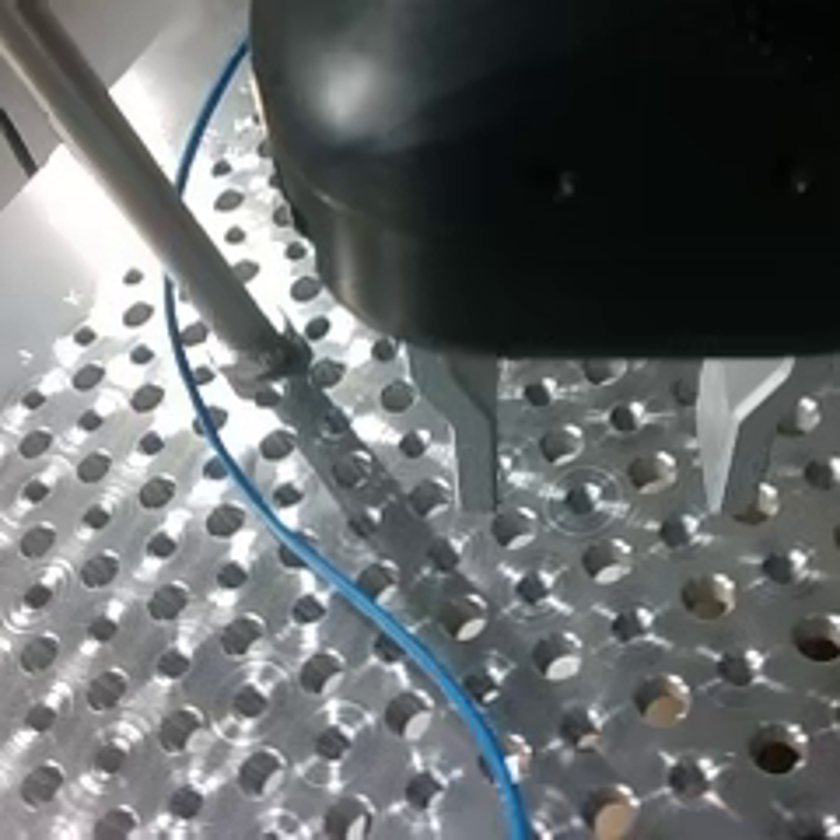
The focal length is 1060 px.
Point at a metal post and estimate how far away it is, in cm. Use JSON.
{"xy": [173, 229], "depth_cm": 20.4}
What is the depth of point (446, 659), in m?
0.19
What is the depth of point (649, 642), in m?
0.18
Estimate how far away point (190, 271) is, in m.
0.21
